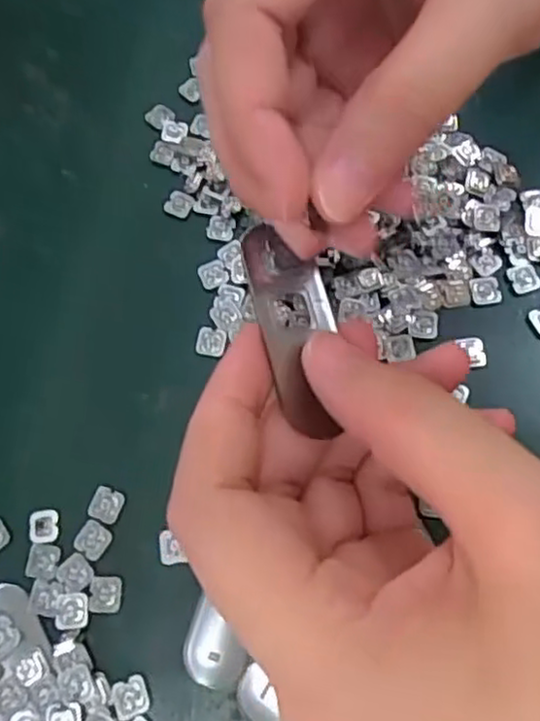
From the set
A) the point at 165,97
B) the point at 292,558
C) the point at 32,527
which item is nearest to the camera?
the point at 292,558

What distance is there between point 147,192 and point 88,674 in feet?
0.54

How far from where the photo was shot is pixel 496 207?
25.2 centimetres

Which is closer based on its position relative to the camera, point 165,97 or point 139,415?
point 139,415

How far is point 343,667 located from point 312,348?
0.208 ft

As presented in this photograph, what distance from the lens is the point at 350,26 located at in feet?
0.52

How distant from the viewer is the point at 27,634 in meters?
0.22

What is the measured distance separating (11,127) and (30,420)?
12.6 centimetres

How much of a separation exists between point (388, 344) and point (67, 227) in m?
0.13

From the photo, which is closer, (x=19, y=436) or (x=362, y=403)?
(x=362, y=403)

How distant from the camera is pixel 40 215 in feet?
0.87

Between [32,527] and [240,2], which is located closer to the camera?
[240,2]

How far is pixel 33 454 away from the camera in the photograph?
0.24 metres

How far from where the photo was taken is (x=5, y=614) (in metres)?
0.23

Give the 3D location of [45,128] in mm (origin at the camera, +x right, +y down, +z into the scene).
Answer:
(-94, -97, 278)

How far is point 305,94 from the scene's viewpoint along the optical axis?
163mm

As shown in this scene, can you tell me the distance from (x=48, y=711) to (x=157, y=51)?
0.804ft

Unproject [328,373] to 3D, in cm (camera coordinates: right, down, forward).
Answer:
(1.2, 0.2, 14.7)

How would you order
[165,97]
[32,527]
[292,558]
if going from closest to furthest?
1. [292,558]
2. [32,527]
3. [165,97]

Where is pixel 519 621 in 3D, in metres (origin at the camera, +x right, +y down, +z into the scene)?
(0.038, 0.040, 0.114)

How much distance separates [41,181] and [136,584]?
0.512 feet

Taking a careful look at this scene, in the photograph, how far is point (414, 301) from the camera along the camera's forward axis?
245 millimetres

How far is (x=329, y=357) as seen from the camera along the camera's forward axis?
0.492 feet
